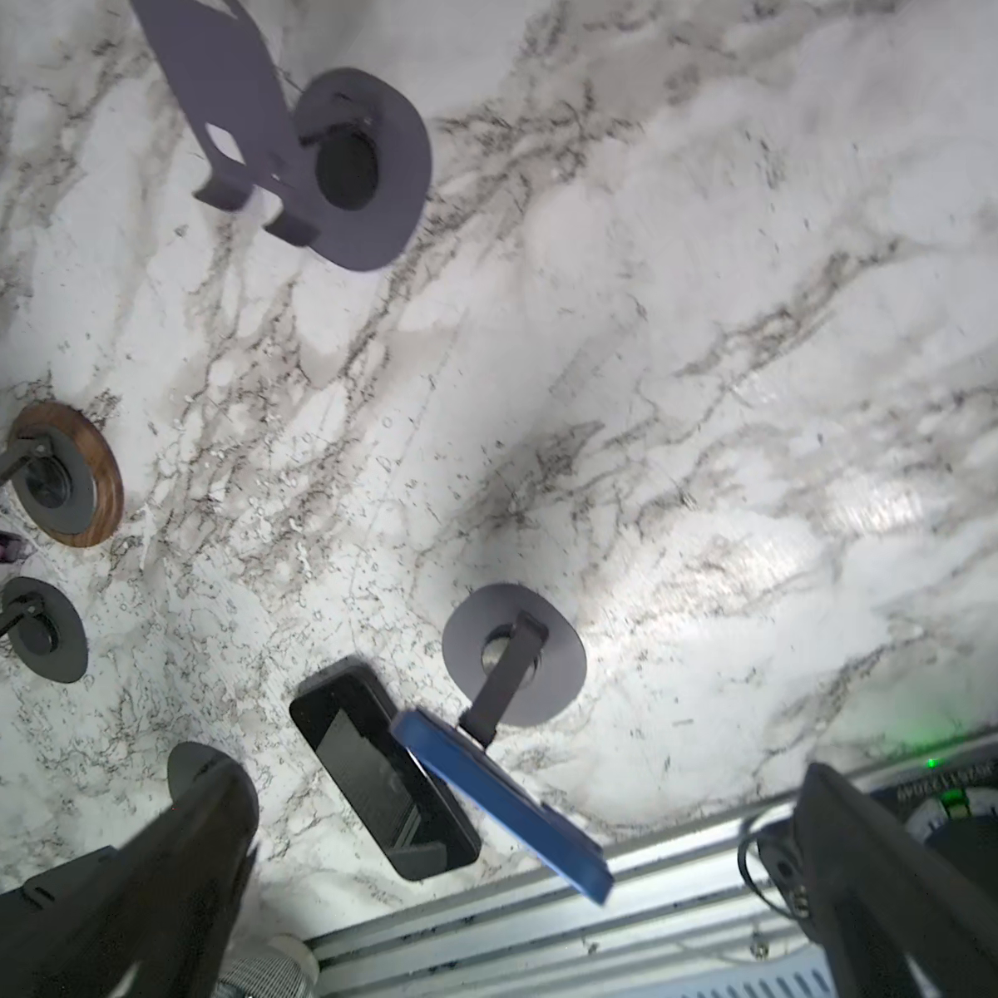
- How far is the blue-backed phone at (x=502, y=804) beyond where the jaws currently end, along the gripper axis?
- 1.1 in
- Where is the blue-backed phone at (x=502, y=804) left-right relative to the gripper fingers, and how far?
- 0.3 in left
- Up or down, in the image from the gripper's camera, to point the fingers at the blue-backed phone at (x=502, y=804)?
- down
